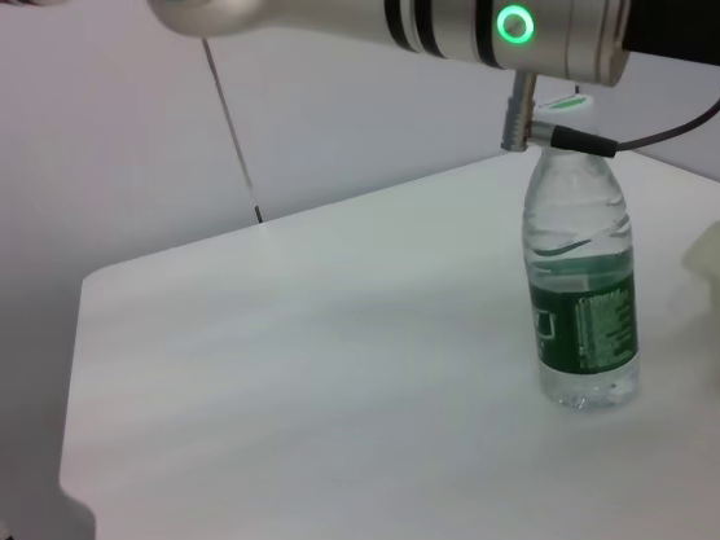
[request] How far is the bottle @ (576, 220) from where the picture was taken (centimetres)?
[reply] 41.3 centimetres or so.
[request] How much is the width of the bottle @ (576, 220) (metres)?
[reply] It measures about 0.057 metres.
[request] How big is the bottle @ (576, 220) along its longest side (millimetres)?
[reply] Around 151 millimetres long.
